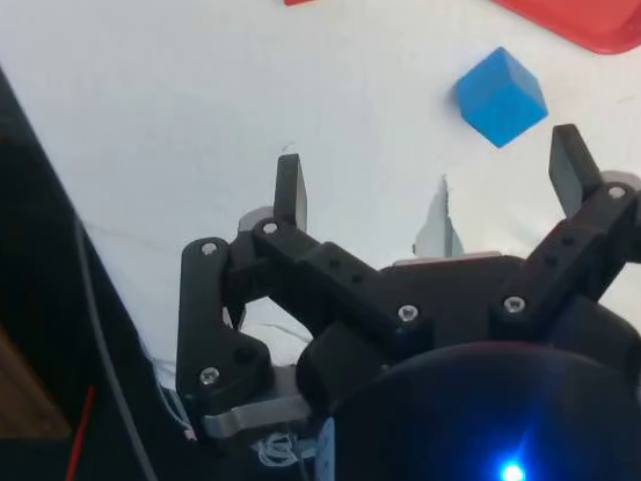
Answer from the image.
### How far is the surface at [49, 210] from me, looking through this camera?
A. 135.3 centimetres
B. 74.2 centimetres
A.

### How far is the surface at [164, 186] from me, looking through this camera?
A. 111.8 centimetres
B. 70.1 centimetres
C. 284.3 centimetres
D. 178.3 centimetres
B.

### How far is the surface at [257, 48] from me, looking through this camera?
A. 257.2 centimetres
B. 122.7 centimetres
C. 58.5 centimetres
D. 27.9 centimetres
C.

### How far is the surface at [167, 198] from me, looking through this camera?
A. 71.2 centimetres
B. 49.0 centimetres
A.

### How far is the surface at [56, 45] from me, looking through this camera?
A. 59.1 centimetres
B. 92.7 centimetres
A.

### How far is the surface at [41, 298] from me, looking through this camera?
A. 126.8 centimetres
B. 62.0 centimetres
A.

